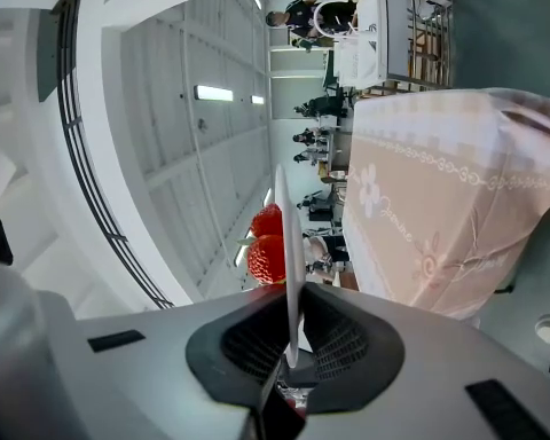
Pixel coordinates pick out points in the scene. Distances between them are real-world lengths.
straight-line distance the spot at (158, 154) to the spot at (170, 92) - 0.85 m
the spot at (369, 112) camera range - 0.43 m
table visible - yes
